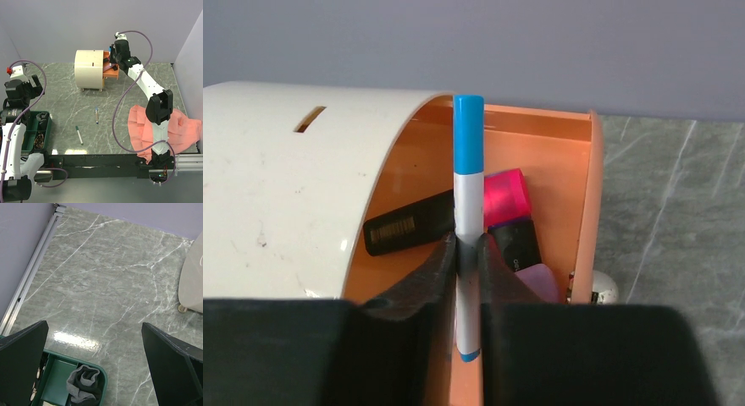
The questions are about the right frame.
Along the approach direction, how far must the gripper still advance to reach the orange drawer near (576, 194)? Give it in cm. 5 centimeters
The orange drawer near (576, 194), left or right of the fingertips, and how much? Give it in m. Right: 0.06 meters
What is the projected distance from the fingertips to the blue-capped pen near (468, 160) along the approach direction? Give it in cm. 1 centimeter
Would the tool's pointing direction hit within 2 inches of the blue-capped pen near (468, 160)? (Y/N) Y
